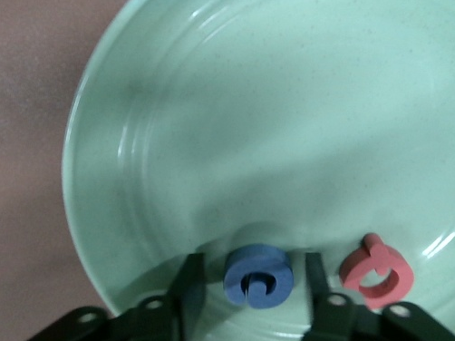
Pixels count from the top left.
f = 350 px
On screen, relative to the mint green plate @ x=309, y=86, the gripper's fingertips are lower.
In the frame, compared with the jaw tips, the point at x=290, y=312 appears lower.
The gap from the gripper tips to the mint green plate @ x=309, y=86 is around 9.0 centimetres.
